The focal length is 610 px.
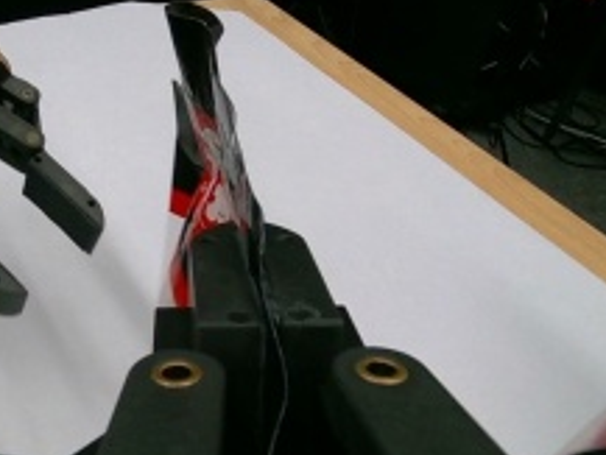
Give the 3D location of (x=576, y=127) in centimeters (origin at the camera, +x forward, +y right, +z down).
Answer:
(199.4, 80.4, -30.2)

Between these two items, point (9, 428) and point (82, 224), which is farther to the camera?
point (9, 428)

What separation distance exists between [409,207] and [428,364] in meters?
0.142

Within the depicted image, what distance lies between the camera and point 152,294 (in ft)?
1.210

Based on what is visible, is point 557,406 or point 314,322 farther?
point 557,406

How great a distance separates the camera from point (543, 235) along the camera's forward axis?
501mm

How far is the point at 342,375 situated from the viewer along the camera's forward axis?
7.1 cm

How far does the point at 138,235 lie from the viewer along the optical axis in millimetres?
404

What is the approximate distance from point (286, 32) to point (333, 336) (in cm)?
66.8

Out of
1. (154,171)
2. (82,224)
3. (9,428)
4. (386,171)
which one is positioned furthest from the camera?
(386,171)

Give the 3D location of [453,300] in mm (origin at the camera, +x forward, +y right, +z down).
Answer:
(419, 95, 47)

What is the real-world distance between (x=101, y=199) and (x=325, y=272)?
166 millimetres

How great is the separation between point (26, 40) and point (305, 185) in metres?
0.326

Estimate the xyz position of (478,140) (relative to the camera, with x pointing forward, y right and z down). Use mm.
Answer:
(1827, 482, -244)

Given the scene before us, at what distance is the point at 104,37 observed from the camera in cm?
59.9

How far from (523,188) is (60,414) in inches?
16.56

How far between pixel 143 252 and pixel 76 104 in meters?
0.189

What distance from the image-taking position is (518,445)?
13.69 inches

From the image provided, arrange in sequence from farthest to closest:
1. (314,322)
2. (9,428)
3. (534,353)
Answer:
(534,353), (9,428), (314,322)

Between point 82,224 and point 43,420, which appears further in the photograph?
point 43,420

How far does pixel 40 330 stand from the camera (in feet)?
1.090

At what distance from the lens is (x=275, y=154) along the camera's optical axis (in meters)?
0.501

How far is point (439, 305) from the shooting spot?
41.3cm
